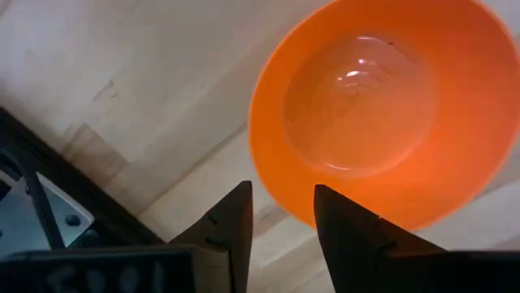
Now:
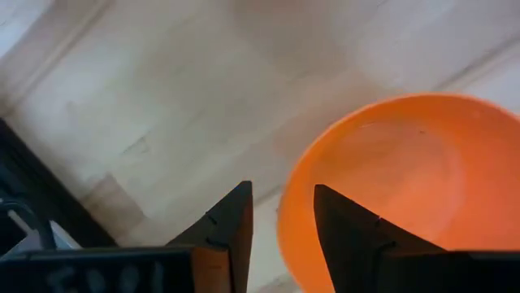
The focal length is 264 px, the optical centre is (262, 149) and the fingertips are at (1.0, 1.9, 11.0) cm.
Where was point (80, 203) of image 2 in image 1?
[61, 154]
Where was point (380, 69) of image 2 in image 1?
out of view
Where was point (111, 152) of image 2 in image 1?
[82, 101]
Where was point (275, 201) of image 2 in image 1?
[245, 137]
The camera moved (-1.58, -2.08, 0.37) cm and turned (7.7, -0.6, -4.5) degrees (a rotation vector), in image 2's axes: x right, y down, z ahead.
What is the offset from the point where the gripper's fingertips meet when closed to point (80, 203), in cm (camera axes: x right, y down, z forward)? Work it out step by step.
Match in image 1: (61, 154)
Lens distortion: small
Corrected for the turn = (61, 154) rotated by (-7.7, 0.6, 4.5) degrees = (63, 174)
Disparity in y = 174 - 203 = -29 px
Pixels from centre = 174 - 149 = 25 px
Depth = (focal length * move down - pixels from centre * move ahead) / disparity = (264 * (-2.08) - 25 * 0.37) / (-29) = (-549.12 - 9.25) / (-29) = -558.37 / (-29) = 19.3 cm
Right of the camera ≈ -13.5 cm
Down from the camera ≈ 3.9 cm
Offset = (right, down, depth) - fingertips = (-13.5, 3.9, 19.3) - (1.0, 1.9, 11.0) = (-14.5, 2.0, 8.3) cm
Between the fingers? no
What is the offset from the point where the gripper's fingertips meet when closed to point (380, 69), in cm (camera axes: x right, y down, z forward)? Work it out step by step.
Match in image 1: out of view, so can't triangulate
Estimated depth ≈ 14.7 cm
Right of the camera = (x - centre x) * depth / focal length = (380 - 262) * 14.7 / 264 = 6.6 cm
Down from the camera = (y - centre y) * depth / focal length = (69 - 149) * 14.7 / 264 = -4.5 cm
Offset = (right, down, depth) - fingertips = (6.6, -4.5, 14.7) - (1.0, 1.9, 11.0) = (5.6, -6.4, 3.7) cm
Between the fingers? no
